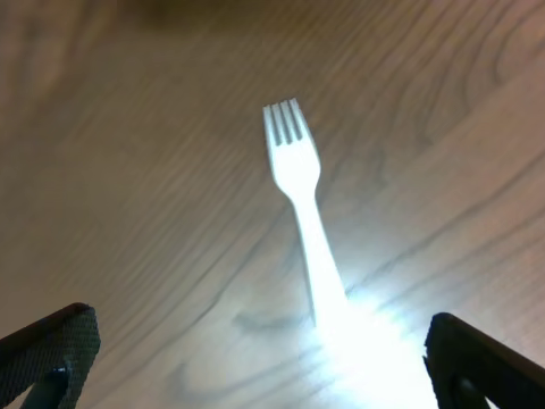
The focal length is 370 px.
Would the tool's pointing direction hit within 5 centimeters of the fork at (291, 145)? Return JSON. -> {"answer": true}
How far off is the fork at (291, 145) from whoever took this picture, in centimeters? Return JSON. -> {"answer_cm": 21.3}
